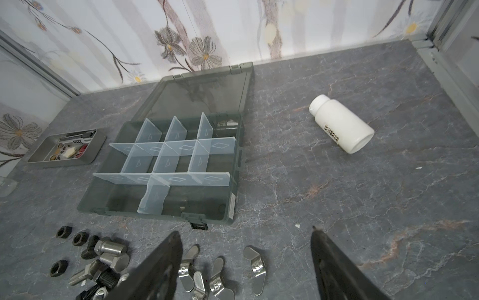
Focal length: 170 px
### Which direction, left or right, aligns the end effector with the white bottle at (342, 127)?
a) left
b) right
b) right

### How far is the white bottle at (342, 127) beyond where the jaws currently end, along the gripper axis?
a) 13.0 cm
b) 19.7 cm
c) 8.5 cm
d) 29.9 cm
b) 19.7 cm

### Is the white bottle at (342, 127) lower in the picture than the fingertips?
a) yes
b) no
b) no

